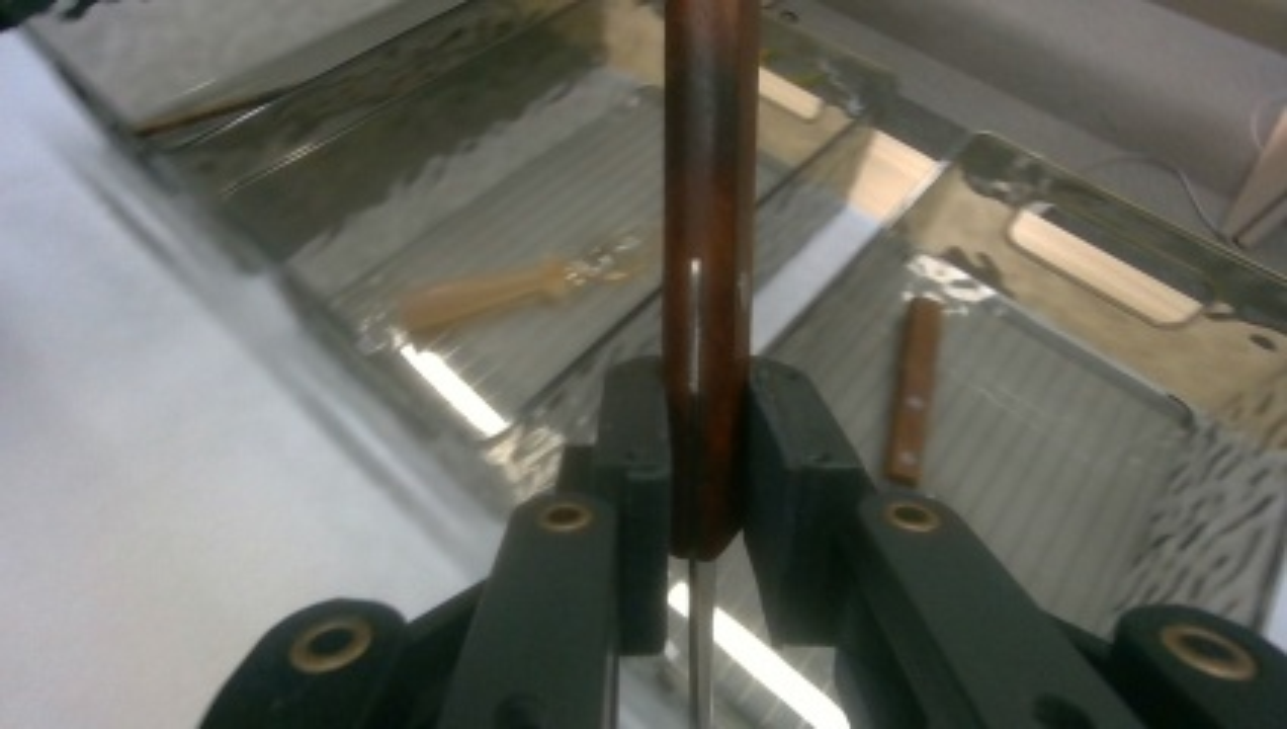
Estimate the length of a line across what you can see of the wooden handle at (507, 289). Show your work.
True size ≈ 7.9 cm
Endpoints: (399, 317), (566, 275)
Size in the image = √((566 − 399)² + (317 − 275)²) = 172 px
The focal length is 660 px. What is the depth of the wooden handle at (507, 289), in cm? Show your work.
Distance from the camera = focal length × true size / size in the image = 660 × 7.9 / 172 = 30.3 cm
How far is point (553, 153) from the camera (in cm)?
37.7
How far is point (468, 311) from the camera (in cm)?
30.5
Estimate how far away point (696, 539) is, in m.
0.10
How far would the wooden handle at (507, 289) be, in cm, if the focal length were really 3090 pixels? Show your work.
Distance from the camera = focal length × true size / size in the image = 3090 × 7.9 / 172 = 141.9 cm
